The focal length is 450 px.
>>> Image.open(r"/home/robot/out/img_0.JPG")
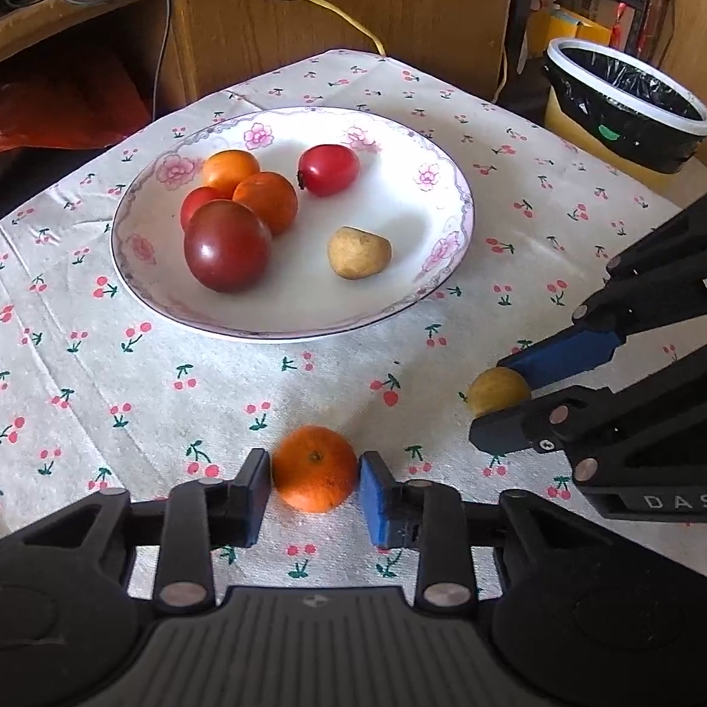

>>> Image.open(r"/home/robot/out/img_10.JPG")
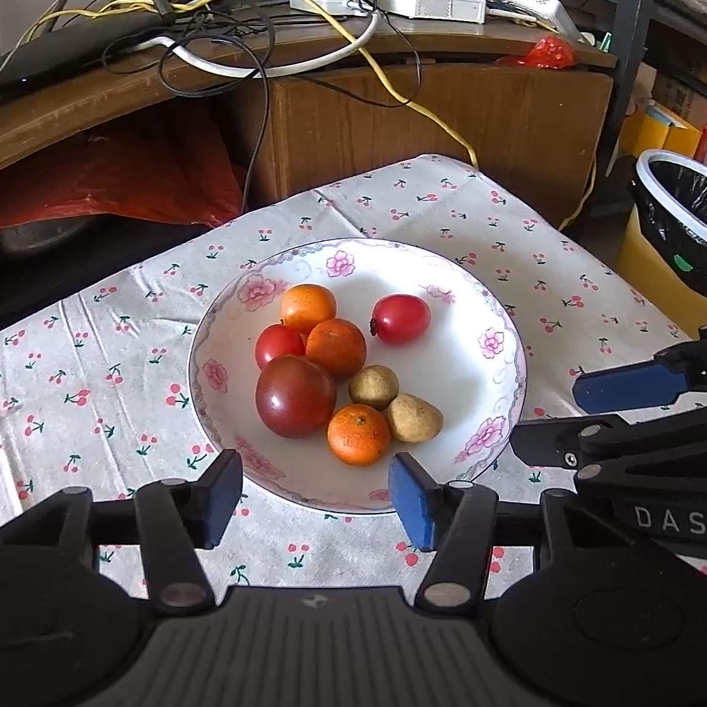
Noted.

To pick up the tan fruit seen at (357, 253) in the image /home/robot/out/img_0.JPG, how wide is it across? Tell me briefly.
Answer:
Roughly 29 millimetres.
